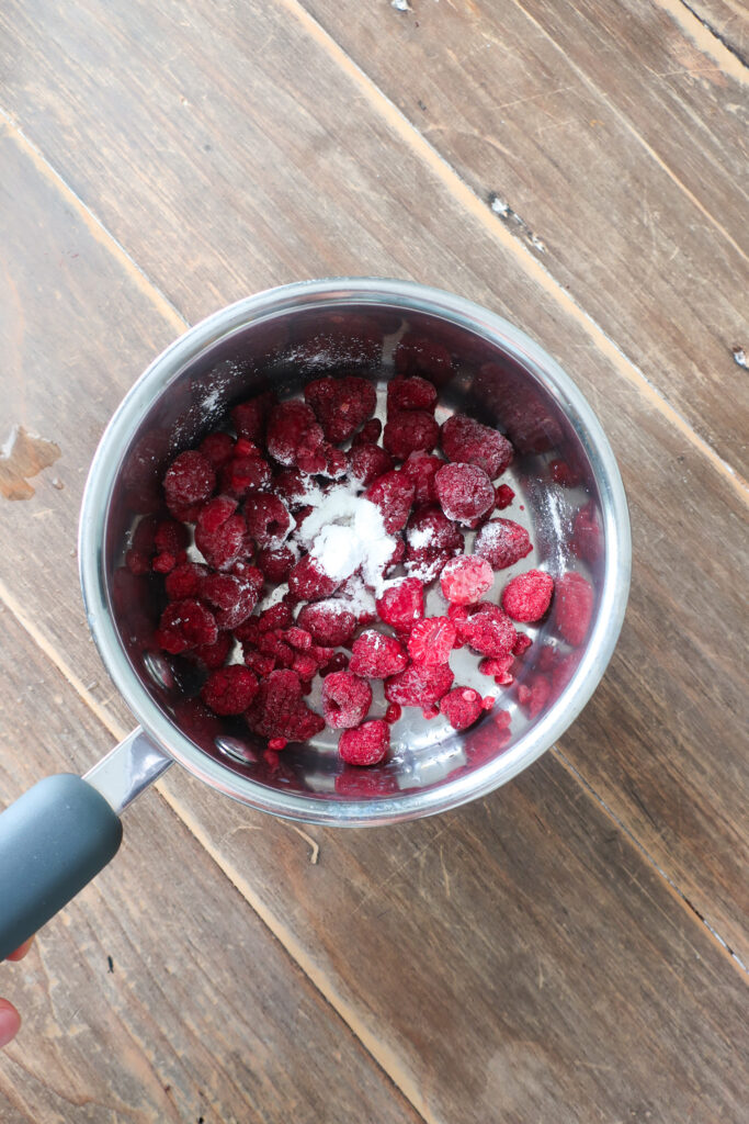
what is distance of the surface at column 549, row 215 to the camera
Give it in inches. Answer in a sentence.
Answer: The surface at column 549, row 215 sits about 13.2 inches away.
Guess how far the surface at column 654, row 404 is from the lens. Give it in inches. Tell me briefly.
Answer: Maybe 13.1 inches.
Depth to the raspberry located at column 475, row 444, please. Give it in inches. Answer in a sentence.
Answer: It's about 12.0 inches away.
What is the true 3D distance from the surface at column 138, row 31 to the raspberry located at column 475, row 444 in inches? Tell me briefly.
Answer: 6.9 inches or so.
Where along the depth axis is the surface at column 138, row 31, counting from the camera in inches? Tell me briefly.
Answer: 13.0 inches.
